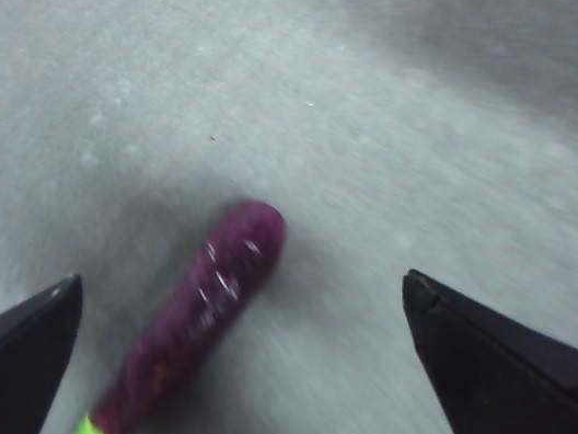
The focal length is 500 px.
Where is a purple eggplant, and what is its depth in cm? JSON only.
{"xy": [234, 261], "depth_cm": 27.3}
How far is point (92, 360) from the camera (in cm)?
30.1
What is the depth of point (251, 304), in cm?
29.7
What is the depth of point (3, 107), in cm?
39.6
